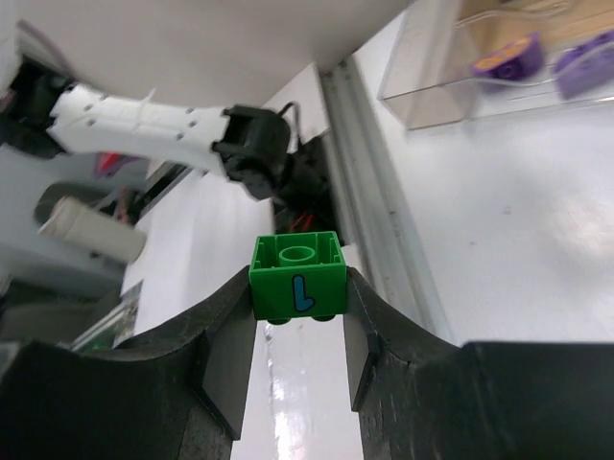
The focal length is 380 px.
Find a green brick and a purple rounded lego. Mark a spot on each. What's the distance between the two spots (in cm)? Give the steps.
Green brick: pixel (297, 270), depth ≈ 12.7 cm
Purple rounded lego: pixel (593, 72), depth ≈ 30.8 cm
Offset in the image plane ≈ 27.6 cm
Depth offset = 30.8 - 12.7 = 18.1 cm
Distance = sqrt(offset in the image plane^2 + depth offset^2) = sqrt(27.6^2 + 18.1^2) = 33.0 cm
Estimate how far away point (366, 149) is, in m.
0.500
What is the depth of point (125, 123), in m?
0.405
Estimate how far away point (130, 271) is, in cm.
84.1
